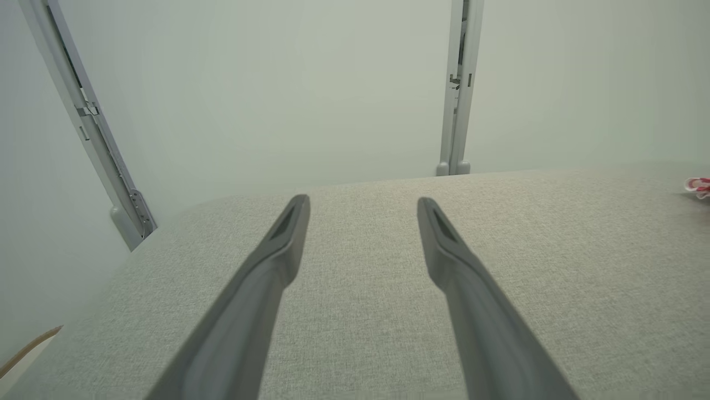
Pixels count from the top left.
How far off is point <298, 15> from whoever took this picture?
Around 657 mm
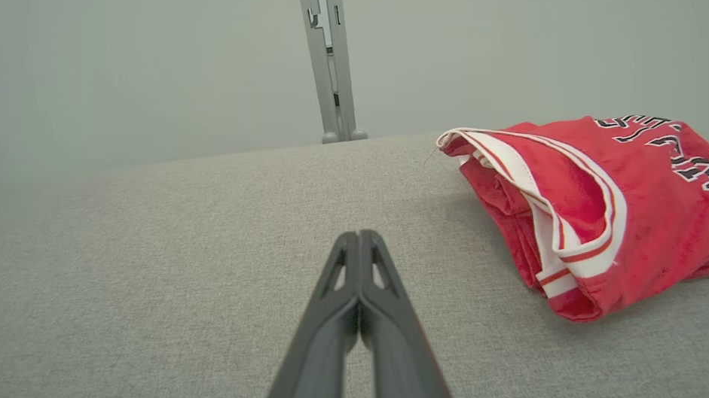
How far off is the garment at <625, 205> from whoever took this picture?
Around 232 mm
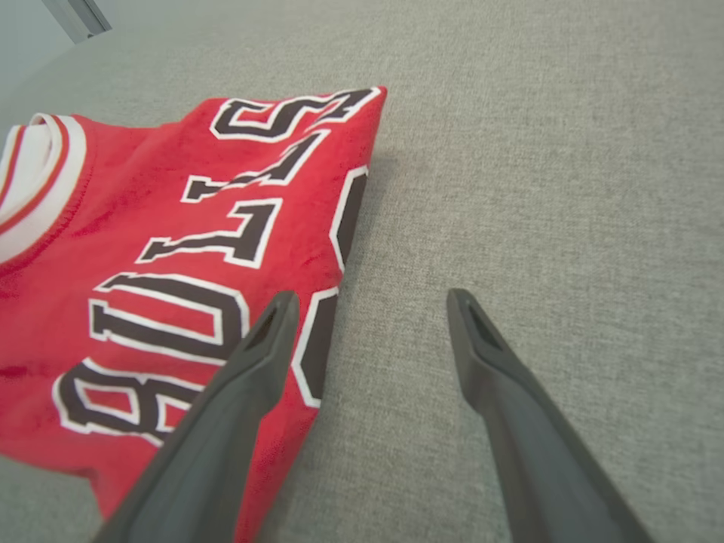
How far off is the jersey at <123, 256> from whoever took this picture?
Around 144 mm
